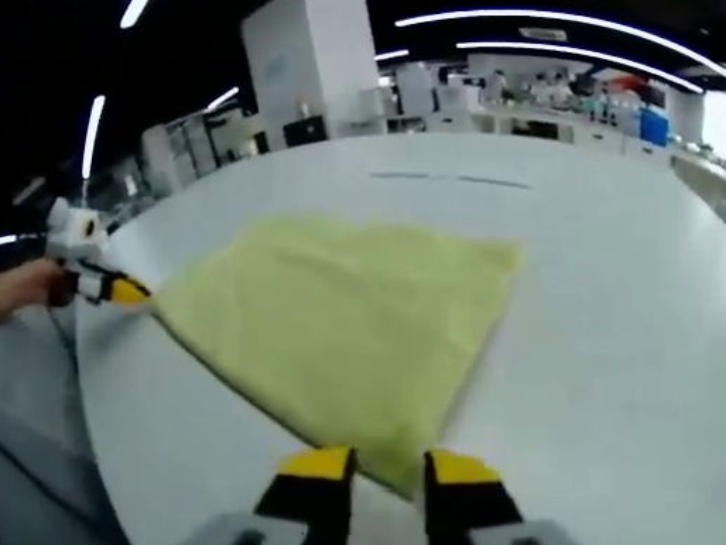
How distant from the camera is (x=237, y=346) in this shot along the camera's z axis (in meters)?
0.200

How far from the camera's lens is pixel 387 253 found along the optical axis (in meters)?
0.265

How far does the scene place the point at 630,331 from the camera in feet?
0.437

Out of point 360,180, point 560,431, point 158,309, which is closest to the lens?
point 560,431

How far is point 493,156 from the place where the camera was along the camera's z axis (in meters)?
0.571

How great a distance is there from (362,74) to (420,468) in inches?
141.09

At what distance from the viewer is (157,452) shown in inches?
5.41

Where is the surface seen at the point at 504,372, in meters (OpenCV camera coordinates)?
(0.074, 0.051, 0.135)

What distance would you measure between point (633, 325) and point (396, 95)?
2621 mm

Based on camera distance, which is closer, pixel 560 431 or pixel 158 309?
pixel 560 431

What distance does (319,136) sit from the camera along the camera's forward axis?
2.659m

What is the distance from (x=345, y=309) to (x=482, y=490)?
0.509 feet

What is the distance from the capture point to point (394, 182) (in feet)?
1.574

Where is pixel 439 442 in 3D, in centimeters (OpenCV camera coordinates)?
(3.4, 7.6, 11.5)

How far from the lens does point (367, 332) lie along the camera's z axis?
0.608ft

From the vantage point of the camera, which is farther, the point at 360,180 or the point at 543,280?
the point at 360,180

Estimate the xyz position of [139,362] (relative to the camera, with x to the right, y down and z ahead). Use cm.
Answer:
(-22.3, 7.8, 22.1)

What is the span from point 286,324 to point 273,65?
11.271ft

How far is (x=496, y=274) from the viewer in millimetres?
215

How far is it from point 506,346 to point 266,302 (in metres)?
0.186

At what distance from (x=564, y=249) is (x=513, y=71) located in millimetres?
5755

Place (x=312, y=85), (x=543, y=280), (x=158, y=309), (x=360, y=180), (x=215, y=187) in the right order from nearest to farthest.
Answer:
(x=543, y=280), (x=158, y=309), (x=360, y=180), (x=215, y=187), (x=312, y=85)
